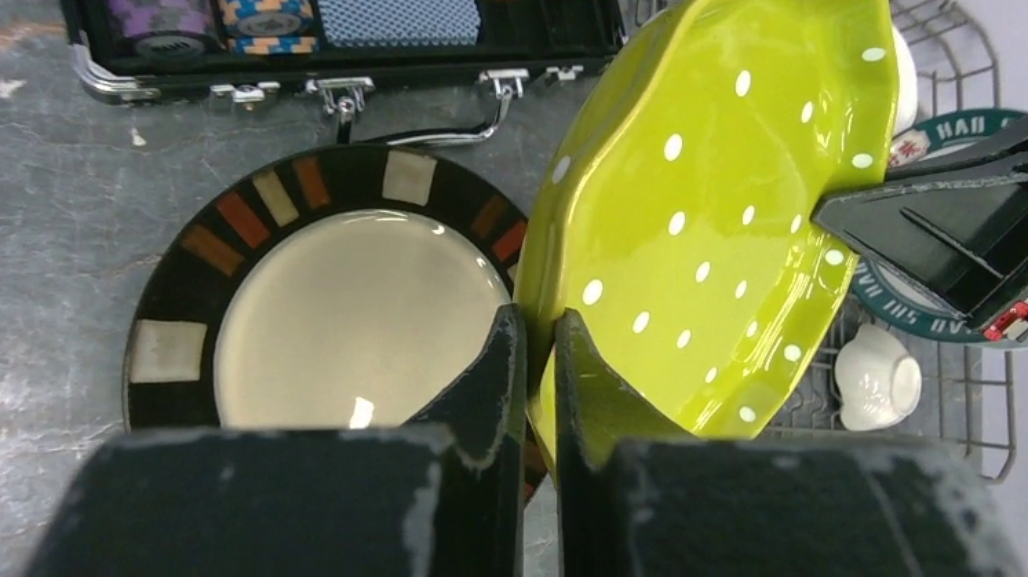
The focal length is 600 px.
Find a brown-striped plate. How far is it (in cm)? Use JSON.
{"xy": [330, 284], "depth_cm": 29.9}
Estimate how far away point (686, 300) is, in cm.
20.5
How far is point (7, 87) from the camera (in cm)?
24.7
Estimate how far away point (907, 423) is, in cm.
60.7
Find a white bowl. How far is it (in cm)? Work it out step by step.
Position in the image: (877, 369)
Endpoints: (836, 381), (920, 369)
Span in pixels = √((920 − 836)² + (381 − 369)²) = 85 px
Real span ≈ 7.8 cm
Distance from the camera = focal length × real span / span in pixels = 600 × 7.8 / 85 = 55.1 cm
